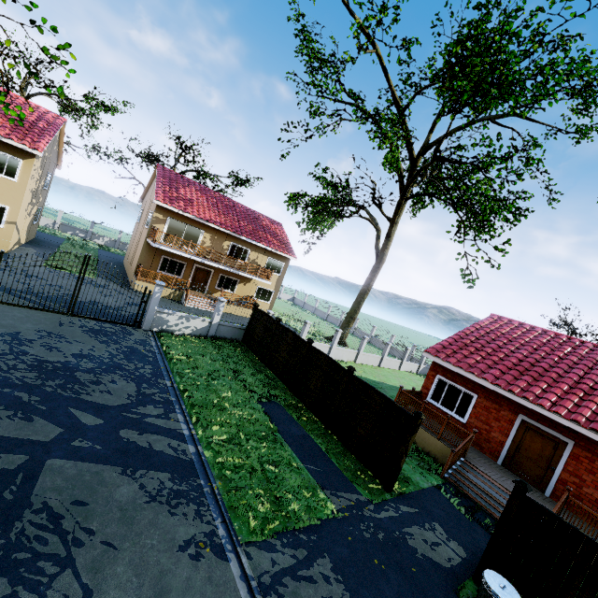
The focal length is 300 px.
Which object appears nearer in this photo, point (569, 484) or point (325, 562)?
point (325, 562)

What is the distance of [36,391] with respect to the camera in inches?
310

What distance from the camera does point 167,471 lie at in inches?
273

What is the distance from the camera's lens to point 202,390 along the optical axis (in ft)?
36.3

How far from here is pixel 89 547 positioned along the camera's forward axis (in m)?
4.86

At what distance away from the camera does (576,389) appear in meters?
11.7

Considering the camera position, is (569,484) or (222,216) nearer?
(569,484)

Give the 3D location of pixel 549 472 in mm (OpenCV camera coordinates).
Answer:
(9230, 6377, 11000)

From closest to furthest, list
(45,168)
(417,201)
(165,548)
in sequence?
1. (165,548)
2. (45,168)
3. (417,201)

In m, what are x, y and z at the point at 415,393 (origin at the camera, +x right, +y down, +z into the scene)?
(5.88, 4.79, 15.12)

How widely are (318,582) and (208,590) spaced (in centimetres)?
205

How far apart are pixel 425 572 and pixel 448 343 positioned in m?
10.8

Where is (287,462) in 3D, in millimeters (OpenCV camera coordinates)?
(-339, 4737, 8688)

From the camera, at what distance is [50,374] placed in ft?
28.9

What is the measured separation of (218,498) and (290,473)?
7.40ft

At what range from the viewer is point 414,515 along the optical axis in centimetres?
838

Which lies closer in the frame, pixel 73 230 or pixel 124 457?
pixel 124 457

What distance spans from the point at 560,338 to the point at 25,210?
33.3 meters

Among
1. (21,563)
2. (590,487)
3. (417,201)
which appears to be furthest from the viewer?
(417,201)

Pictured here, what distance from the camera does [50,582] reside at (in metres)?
4.25

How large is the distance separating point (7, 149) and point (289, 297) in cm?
4068

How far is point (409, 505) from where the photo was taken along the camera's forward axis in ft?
28.6

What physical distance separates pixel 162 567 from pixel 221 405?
5680 millimetres
